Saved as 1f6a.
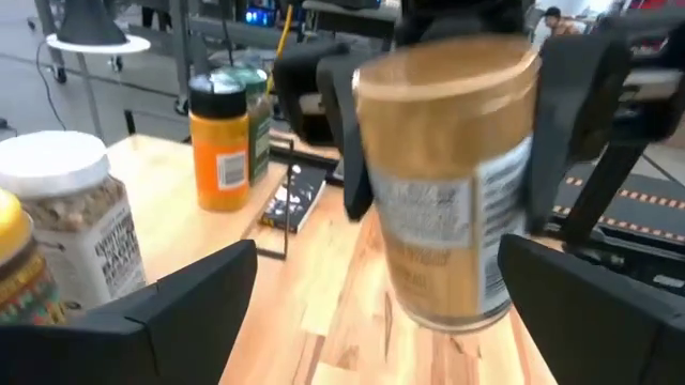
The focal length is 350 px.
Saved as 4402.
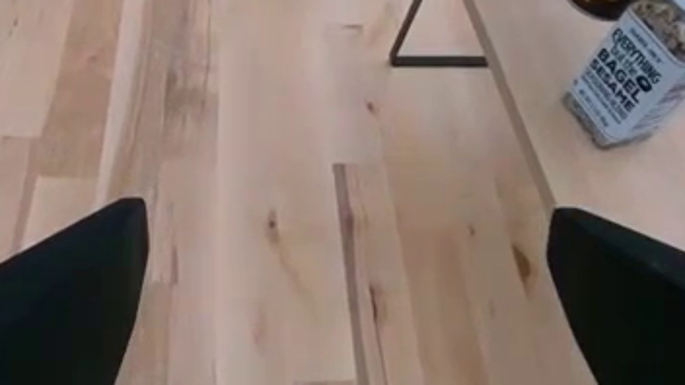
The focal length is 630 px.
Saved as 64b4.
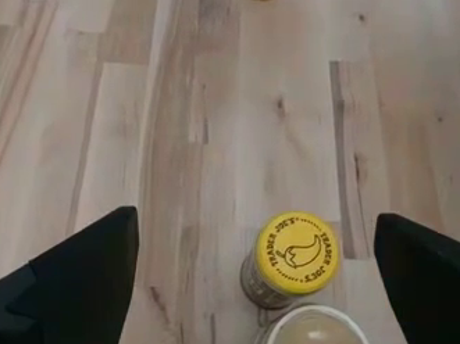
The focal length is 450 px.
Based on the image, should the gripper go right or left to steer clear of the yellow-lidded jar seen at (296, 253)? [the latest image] left
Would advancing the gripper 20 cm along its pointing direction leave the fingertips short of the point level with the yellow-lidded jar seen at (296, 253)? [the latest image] No.
